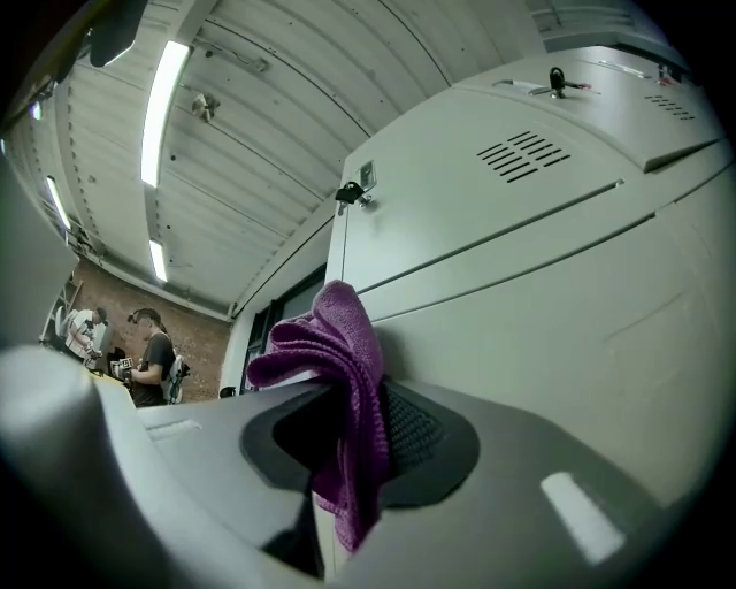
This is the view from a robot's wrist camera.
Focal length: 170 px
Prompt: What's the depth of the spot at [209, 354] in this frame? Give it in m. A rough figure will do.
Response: about 3.2 m

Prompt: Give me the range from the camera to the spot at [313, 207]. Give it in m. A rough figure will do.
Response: about 1.7 m

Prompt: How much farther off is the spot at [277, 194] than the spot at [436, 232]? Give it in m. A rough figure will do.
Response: about 1.4 m

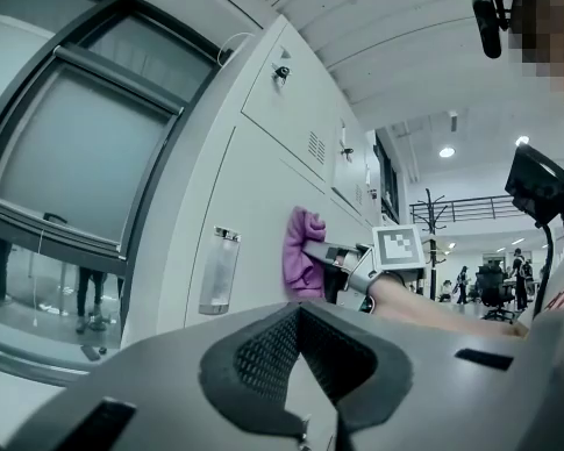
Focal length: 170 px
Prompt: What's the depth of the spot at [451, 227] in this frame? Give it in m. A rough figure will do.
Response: about 4.4 m

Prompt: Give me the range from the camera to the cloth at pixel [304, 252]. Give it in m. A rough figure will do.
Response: about 0.3 m

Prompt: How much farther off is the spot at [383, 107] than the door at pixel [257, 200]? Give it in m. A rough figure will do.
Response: about 1.1 m

